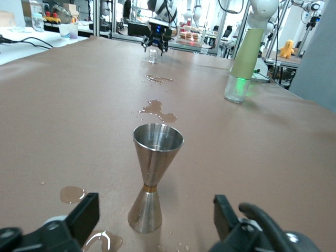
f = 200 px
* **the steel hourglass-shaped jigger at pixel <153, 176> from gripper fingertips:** 0.039 m
